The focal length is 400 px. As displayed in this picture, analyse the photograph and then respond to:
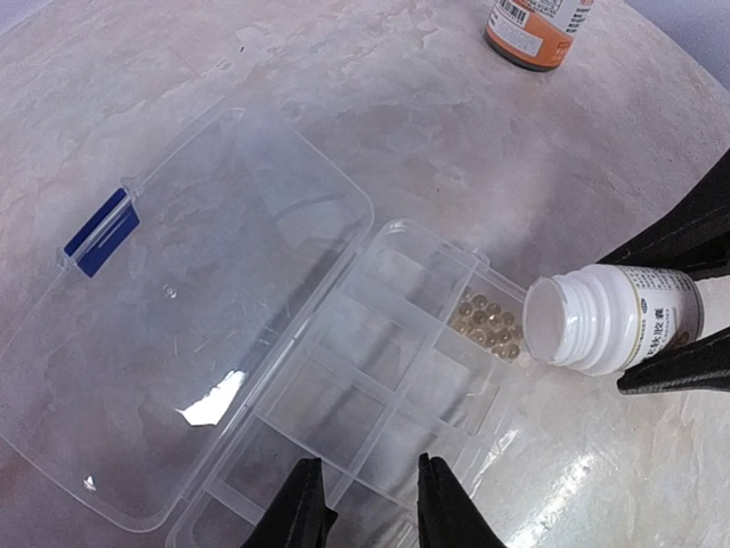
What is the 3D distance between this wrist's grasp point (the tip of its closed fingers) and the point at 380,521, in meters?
0.03

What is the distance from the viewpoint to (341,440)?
0.12m

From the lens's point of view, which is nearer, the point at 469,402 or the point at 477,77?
the point at 469,402

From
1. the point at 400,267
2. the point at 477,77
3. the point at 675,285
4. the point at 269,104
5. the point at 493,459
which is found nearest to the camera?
the point at 675,285

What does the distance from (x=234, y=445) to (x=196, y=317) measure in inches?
1.74

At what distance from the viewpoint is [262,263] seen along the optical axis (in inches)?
5.43

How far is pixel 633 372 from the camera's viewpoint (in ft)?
0.33

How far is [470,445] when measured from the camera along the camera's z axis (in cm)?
12.0

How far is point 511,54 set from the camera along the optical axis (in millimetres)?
201

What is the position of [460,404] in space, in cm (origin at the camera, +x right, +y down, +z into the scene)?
(3.1, 4.3, 12.6)

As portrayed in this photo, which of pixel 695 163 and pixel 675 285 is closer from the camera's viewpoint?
pixel 675 285

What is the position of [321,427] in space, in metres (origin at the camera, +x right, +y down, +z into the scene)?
(-0.014, 0.047, 0.118)

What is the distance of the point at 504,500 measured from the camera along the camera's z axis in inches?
4.47

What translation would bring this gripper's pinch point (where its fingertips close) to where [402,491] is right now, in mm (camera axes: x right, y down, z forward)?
(10, 16, 18)

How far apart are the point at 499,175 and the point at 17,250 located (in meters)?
0.21

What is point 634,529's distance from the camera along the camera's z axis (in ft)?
0.36

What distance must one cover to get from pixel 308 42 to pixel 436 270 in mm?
144

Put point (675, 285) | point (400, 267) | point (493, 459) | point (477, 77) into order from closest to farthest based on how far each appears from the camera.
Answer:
point (675, 285) < point (493, 459) < point (400, 267) < point (477, 77)

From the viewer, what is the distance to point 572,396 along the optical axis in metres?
0.13

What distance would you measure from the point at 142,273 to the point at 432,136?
13.3 centimetres

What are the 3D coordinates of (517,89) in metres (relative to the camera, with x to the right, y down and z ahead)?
(0.083, -0.102, 0.197)

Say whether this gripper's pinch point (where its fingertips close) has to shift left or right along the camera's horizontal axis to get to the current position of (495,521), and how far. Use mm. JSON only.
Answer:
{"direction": "right", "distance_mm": 41}

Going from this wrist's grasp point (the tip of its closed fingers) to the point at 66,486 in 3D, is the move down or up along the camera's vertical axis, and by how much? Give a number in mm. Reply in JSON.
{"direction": "down", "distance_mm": 21}

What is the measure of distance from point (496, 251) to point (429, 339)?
0.05 m

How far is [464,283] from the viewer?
0.14 m

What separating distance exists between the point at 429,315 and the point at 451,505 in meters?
0.07

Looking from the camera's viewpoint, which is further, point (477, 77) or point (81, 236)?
point (477, 77)
